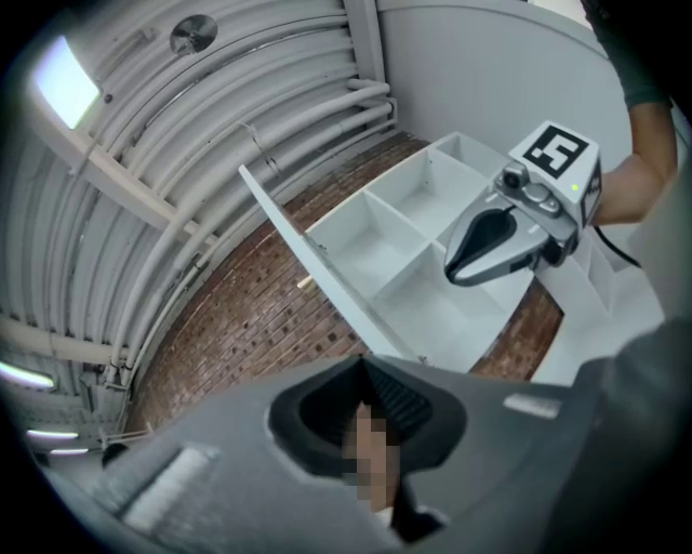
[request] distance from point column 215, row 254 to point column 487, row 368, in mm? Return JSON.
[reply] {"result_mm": 1744}
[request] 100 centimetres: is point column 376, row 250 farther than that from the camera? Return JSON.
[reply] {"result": false}
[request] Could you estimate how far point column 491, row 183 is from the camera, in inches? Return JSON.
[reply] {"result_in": 19}
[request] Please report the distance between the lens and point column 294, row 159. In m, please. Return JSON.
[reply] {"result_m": 0.82}
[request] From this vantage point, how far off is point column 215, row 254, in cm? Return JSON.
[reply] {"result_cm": 99}
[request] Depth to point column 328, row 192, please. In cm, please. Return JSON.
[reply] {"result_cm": 101}
